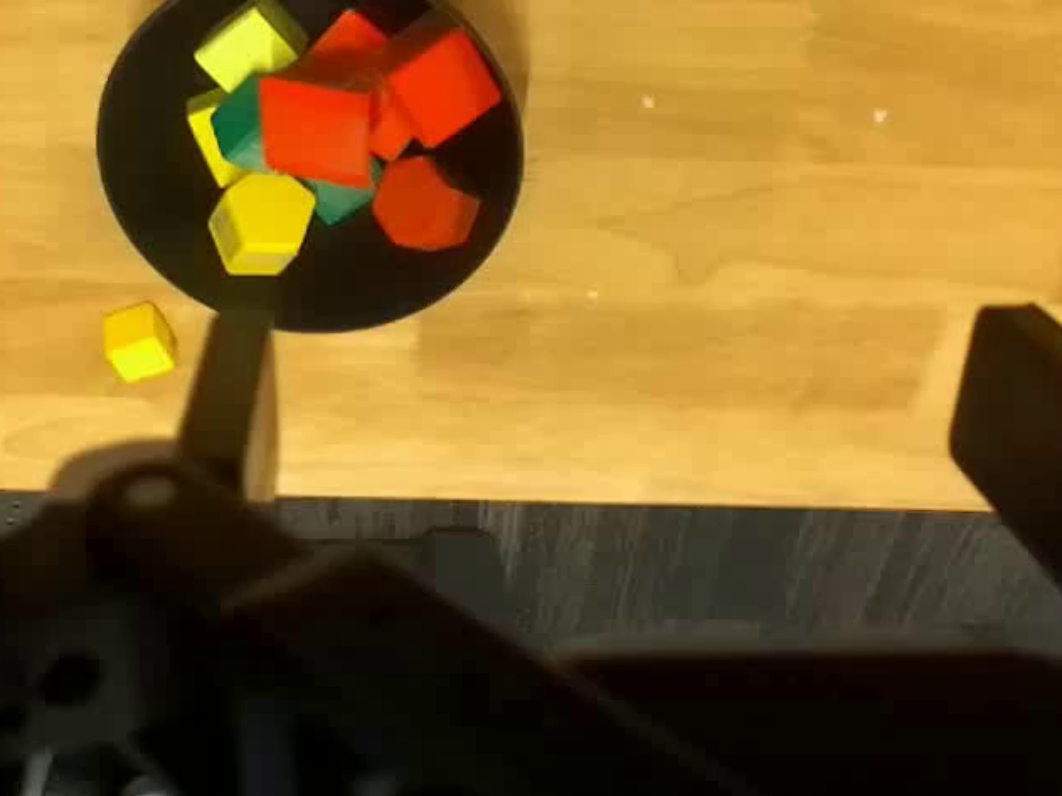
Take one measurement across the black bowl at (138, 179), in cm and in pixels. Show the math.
Physical size ≈ 17.6 cm
Edge pixels: (96, 146), (524, 146)
Size in pixels = 524 − 96 = 428 px
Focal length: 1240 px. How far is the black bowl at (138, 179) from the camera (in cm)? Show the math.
Distance from the camera = focal length × physical size ÷ size in pixels = 1240 × 17.6 ÷ 428 = 51.0 cm
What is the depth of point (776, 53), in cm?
51.4
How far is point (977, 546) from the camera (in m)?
1.736
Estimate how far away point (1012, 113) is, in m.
0.526
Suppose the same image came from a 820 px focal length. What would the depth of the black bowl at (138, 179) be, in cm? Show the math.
Distance from the camera = focal length × physical size ÷ size in pixels = 820 × 17.6 ÷ 428 = 33.7 cm
